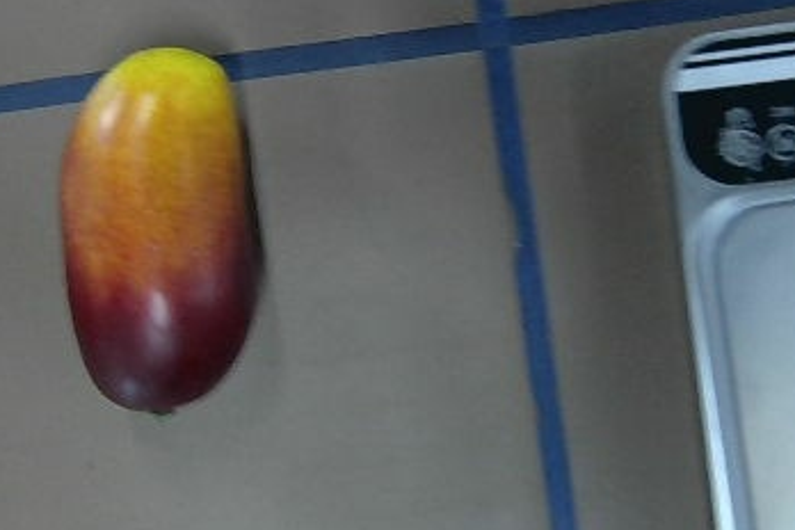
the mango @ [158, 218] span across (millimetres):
63
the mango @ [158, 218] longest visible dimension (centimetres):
11.6
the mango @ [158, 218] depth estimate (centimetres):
33.7
